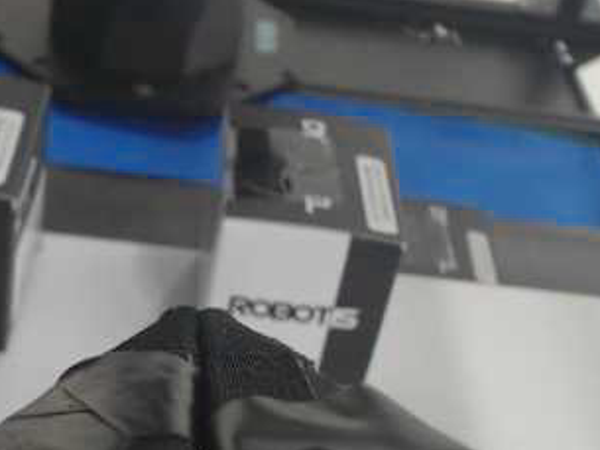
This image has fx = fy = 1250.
For this image, is the camera closer to point (559, 207) or not, when compared with the box near (301, 236)?
Nope
Am I right that point (61, 342) is closer to the camera than point (95, 22), or not?
Yep
Which is farther out, point (248, 97) or point (325, 171)? Answer in a sentence.
Comparing point (248, 97) with point (325, 171), the object at greater depth is point (248, 97).
In this picture, how far from the camera is point (48, 266) (mm)? Answer in a sentence.
The estimated depth of point (48, 266) from the camera is 382mm.
Camera distance of point (459, 217) (mm)? Answer in a sentence.
The distance between the lens and point (459, 217) is 546mm.
Could you work out the distance between the box near (301, 236) and point (48, 266) (mm)? Answer in a sentence.
Between the box near (301, 236) and point (48, 266), the distance is 94mm.
Could you work out the distance between point (61, 342) and point (325, 171) (mm)? Answer in a sentence.
The actual distance between point (61, 342) and point (325, 171) is close to 90mm.
